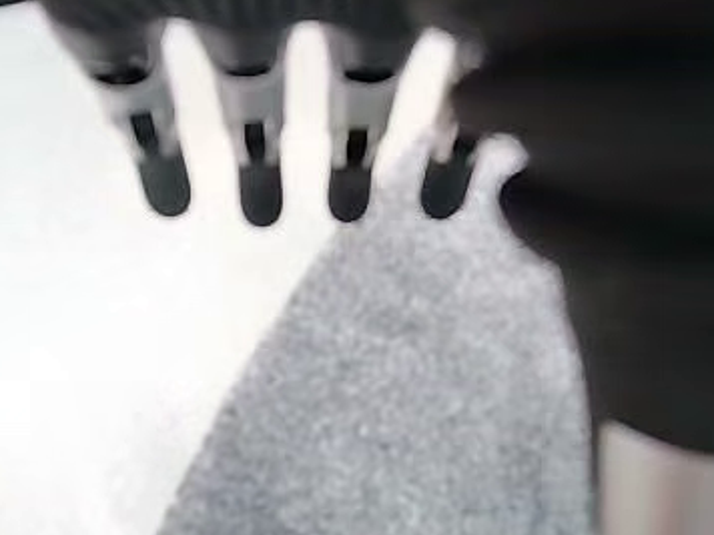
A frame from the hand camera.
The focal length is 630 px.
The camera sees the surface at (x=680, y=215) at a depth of 74 mm.
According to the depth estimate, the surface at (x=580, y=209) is 81 mm from the camera.
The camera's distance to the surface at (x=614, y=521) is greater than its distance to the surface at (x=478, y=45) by 25 mm.
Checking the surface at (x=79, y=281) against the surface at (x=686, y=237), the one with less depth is the surface at (x=686, y=237).
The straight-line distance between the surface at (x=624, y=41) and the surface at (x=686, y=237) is 22 mm.
